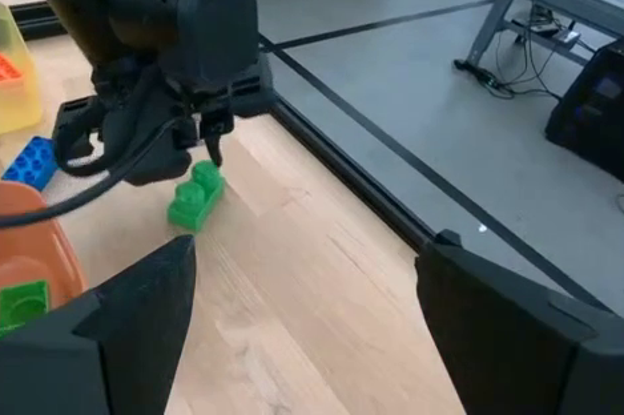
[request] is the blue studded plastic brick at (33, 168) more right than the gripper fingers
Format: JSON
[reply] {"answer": false}
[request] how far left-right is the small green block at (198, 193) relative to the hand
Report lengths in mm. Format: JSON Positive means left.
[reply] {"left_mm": 66}
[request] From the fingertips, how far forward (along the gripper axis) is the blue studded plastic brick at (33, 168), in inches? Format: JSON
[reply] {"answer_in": 11.2}
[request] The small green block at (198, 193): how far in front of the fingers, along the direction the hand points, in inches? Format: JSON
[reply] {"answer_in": 10.3}
